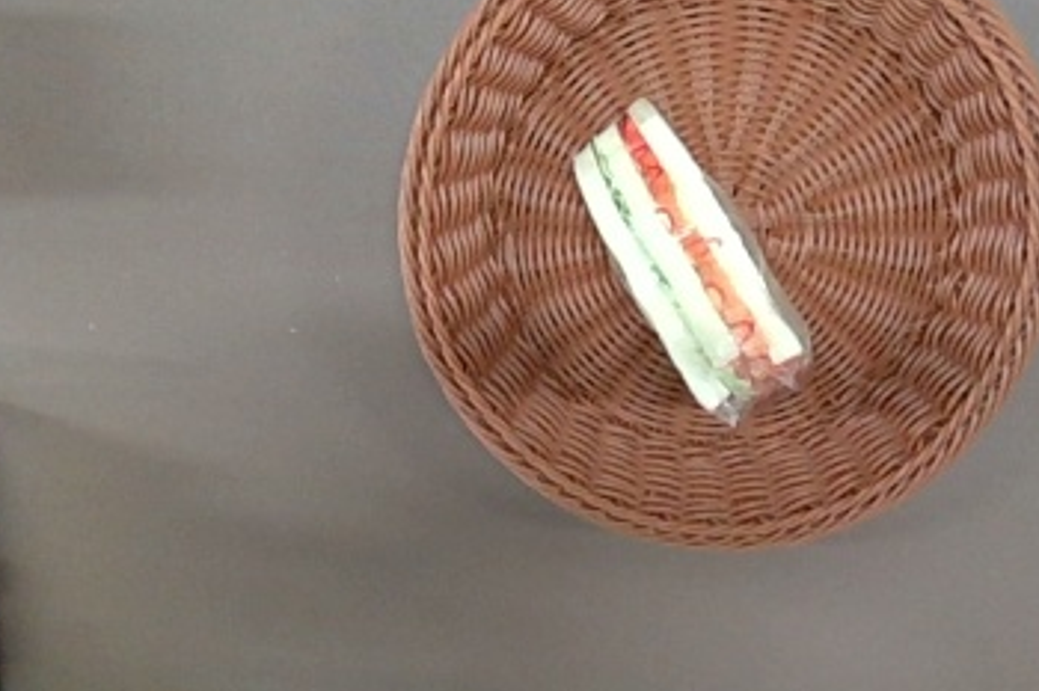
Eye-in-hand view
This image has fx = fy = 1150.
<question>Would it be wrong to call the sandwich at (690,256) the smaller one compared with the basket at (509,72)?</question>
<answer>No.</answer>
<question>Which vertical edge of the frame is not the closest one to the sandwich at (690,256), left or right?</question>
<answer>Left.</answer>
<question>If a slot were just wide enough for the basket at (509,72) to pass through, could the sandwich at (690,256) pass through it too?</question>
<answer>Yes.</answer>
